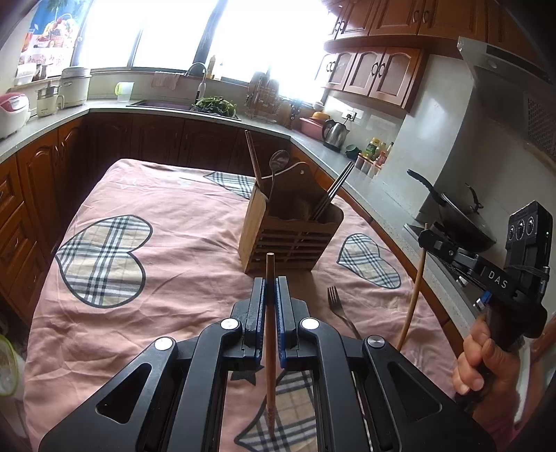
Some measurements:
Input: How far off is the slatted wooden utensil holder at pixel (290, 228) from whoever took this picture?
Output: approx. 32.4 cm
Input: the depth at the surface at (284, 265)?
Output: approx. 38.0 cm
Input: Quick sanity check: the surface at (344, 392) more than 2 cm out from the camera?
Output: yep
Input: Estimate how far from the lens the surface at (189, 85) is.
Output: approx. 139.9 cm
